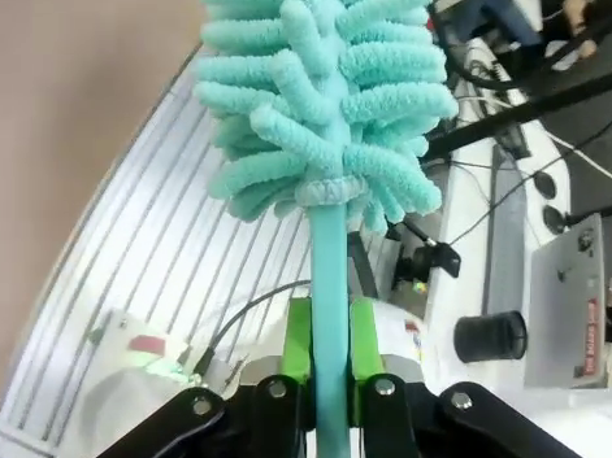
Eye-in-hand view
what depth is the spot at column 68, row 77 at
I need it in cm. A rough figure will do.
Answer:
38 cm
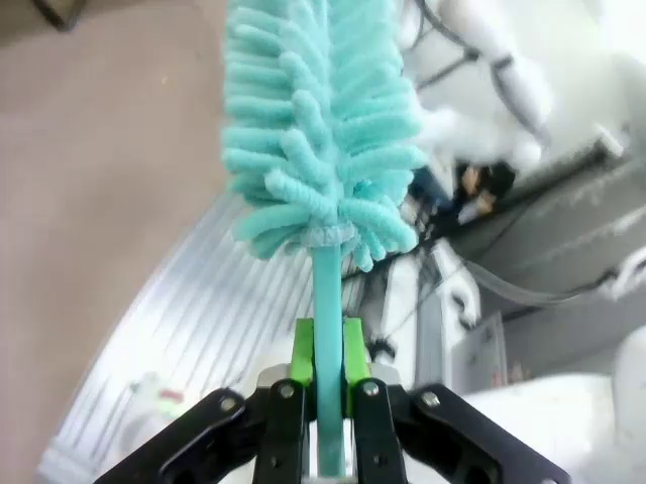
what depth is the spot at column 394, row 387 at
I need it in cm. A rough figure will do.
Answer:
11 cm
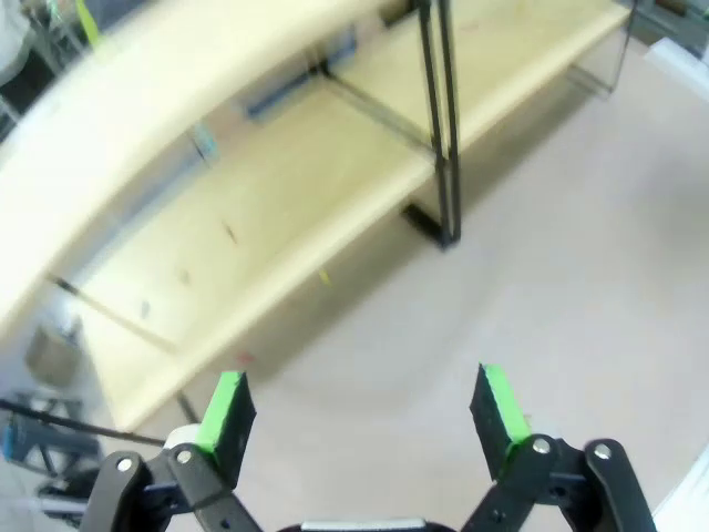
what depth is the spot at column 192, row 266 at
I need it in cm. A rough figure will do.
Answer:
38 cm
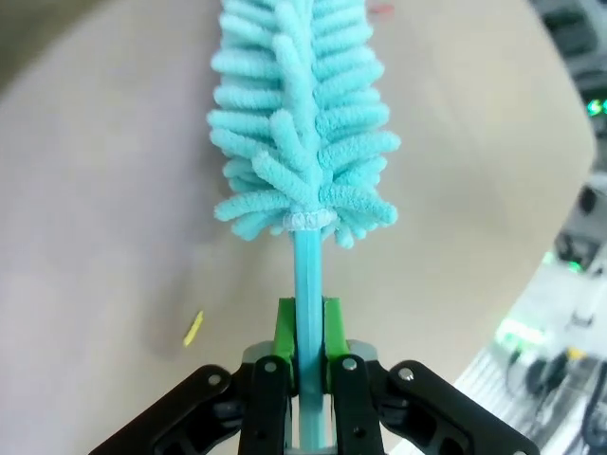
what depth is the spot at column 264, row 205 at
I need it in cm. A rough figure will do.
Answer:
12 cm
